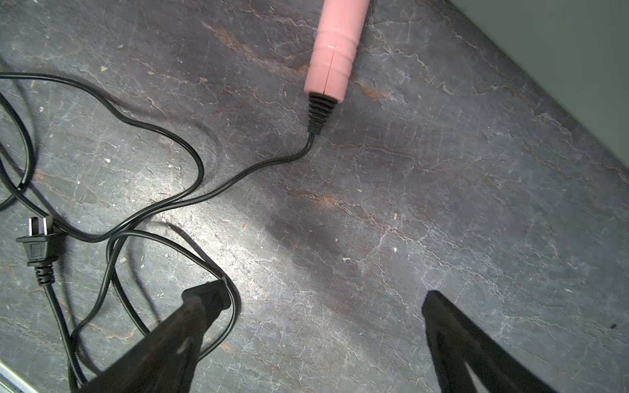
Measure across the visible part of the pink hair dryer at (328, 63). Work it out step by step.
Actual size ≈ 3.2 cm
Edge pixels: (310, 59), (351, 69)
Size in pixels = √((351 − 310)² + (69 − 59)²) = 42 px
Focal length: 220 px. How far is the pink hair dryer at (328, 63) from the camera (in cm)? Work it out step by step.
Depth = focal length × actual size / size in pixels = 220 × 3.2 / 42 = 16.8 cm
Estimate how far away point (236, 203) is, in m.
0.206
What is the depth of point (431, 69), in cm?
19.5
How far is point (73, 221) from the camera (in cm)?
20.8
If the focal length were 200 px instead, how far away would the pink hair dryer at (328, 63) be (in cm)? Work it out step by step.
Depth = focal length × actual size / size in pixels = 200 × 3.2 / 42 = 15.2 cm
